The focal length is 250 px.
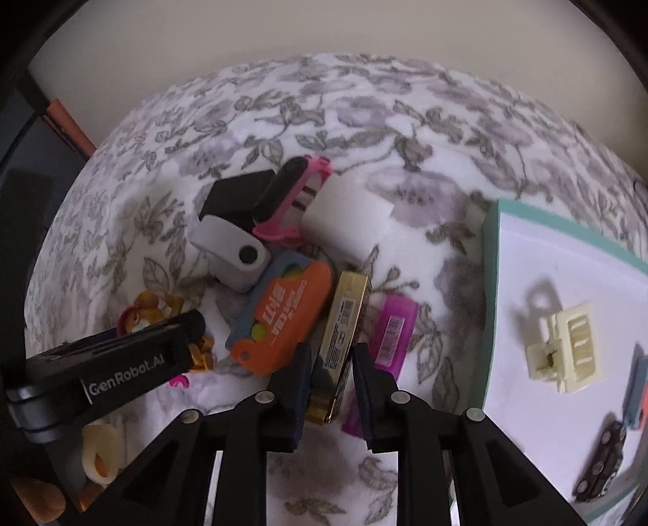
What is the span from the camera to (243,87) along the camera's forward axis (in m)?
0.27

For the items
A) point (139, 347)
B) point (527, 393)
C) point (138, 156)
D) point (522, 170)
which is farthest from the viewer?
point (138, 156)

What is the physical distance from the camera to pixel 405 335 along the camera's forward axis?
0.12 metres

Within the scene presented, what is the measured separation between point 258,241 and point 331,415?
93 millimetres

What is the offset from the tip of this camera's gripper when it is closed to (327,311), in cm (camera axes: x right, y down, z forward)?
(-0.2, -2.2, 1.1)

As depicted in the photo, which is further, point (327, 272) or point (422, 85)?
point (422, 85)

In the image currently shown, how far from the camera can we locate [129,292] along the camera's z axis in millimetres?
174

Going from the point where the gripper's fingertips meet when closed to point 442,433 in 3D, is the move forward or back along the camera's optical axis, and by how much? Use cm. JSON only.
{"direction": "back", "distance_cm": 6.8}

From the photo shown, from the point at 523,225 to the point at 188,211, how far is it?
265 mm

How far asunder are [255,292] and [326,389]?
65mm

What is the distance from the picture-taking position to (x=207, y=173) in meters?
0.20

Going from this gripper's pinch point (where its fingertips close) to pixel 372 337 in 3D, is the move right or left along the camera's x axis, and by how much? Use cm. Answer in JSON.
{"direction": "right", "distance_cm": 2.2}

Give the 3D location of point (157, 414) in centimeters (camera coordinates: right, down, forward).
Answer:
(-12.8, 9.7, 13.5)

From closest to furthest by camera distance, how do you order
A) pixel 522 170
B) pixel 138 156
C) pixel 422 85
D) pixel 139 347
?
1. pixel 139 347
2. pixel 522 170
3. pixel 422 85
4. pixel 138 156

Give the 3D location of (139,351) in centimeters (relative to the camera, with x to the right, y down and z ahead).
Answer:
(-6.8, 2.4, 6.9)

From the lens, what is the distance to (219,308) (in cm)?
15.5

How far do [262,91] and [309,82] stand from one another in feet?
0.21

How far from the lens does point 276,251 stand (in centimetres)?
14.2

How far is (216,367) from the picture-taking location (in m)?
0.14

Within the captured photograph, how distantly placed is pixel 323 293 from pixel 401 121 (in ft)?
0.58

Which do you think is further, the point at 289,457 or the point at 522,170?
the point at 522,170

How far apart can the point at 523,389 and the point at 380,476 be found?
0.324 ft

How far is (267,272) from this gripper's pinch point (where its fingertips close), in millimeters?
56

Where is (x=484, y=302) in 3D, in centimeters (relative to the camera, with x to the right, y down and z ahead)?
(9.5, 1.0, 13.0)

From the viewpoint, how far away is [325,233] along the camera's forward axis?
0.13m

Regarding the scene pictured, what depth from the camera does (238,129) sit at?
8.57 inches

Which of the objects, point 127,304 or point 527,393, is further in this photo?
point 127,304
